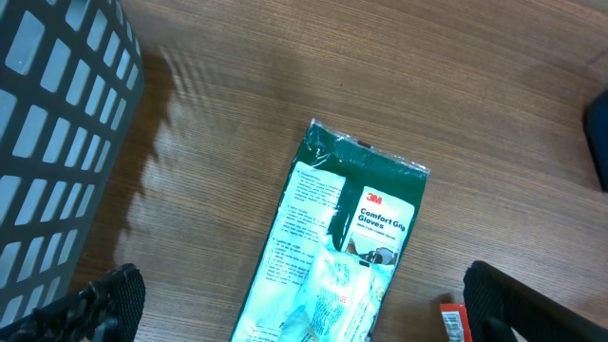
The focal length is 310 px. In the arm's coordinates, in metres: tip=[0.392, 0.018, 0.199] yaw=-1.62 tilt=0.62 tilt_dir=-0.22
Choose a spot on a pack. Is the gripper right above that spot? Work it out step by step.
Pack: pixel (351, 237)
Going straight down, the gripper lands at: (277, 238)
Gap right in the picture ≈ 0.072 m
Gap up in the picture ≈ 0.002 m
Picture right, in the arm's axes = (cos(yaw), sin(yaw)) = (cos(-1.62), sin(-1.62)) = (-0.049, -0.999)
Picture up, in the arm's axes = (-sin(yaw), cos(yaw)) = (0.999, -0.049)
Move = gap right × picture right + gap up × picture up = 0.072 × (-0.049, -0.999) + 0.002 × (0.999, -0.049) = (-0.002, -0.072) m
New position = tip + move = (0.392, 0.018) + (-0.002, -0.072) = (0.390, -0.054) m
Length of the move = √((-0.002)² + (-0.072)²) = 0.072 m
Lined up (within 0.02 m)? 0.072 ≥ 0.02, so no
